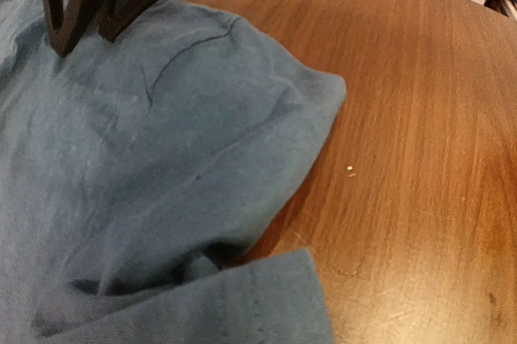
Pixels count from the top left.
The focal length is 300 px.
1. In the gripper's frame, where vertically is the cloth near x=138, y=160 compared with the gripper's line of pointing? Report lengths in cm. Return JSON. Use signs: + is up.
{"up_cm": 3.5}
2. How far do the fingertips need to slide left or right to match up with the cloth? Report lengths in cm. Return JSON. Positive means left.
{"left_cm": 5.9}
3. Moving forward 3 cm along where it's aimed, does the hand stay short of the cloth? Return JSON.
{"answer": true}
